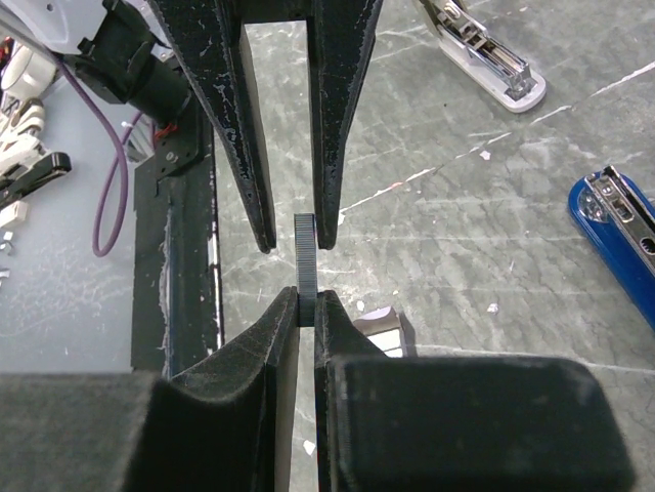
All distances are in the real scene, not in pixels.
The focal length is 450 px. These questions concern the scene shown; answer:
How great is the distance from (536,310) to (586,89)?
6.11 inches

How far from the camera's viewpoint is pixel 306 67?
18.10 inches

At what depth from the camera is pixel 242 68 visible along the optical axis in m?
0.108

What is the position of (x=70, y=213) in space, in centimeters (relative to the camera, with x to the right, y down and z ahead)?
(-35.8, -4.5, 61.3)

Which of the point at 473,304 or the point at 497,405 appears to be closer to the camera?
the point at 497,405

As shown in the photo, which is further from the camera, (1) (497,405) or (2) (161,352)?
(2) (161,352)

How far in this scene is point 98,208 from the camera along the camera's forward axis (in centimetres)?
57.3

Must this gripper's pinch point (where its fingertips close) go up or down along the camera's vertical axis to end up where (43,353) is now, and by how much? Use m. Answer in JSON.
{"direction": "down", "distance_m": 0.111}

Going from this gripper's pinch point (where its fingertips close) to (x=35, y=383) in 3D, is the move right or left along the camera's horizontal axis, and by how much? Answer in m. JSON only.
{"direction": "left", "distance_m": 0.016}

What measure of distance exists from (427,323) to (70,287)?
0.459 meters

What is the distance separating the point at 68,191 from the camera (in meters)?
0.638

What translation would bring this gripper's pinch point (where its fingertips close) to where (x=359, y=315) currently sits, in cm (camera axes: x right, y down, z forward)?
(2.9, 3.3, 17.9)

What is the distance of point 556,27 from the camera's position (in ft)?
1.067

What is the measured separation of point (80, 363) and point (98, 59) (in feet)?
1.046

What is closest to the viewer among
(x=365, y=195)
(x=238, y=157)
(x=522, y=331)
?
(x=238, y=157)

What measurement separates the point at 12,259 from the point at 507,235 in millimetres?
696

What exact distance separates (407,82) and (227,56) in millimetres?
307

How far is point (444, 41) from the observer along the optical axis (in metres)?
0.353

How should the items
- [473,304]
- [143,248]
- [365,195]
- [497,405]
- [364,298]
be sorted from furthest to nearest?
[143,248] > [365,195] > [364,298] > [473,304] > [497,405]

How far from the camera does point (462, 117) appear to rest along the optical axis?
1.121 feet

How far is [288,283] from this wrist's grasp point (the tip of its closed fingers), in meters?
0.229

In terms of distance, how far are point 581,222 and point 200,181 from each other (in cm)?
36.8

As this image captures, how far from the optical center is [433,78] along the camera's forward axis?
1.209 ft

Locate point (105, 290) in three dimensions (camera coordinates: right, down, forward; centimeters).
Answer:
(-25.3, 5.1, 50.4)

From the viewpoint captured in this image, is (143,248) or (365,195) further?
(143,248)

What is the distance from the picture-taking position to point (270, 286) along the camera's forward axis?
0.385 m

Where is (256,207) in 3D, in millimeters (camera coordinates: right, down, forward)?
(-20, -11, 127)
